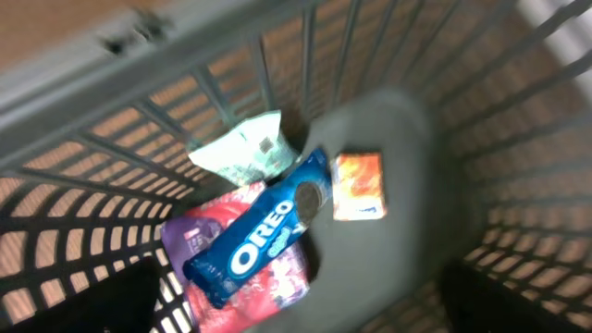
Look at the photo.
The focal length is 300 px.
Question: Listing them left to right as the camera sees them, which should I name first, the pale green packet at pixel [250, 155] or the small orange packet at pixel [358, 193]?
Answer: The pale green packet

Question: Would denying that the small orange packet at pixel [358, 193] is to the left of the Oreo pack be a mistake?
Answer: No

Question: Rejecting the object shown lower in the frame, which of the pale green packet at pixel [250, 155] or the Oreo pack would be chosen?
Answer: The pale green packet

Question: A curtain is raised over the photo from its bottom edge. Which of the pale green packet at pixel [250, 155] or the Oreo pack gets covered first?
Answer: The Oreo pack

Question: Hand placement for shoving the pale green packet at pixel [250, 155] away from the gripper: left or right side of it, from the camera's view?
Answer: Right

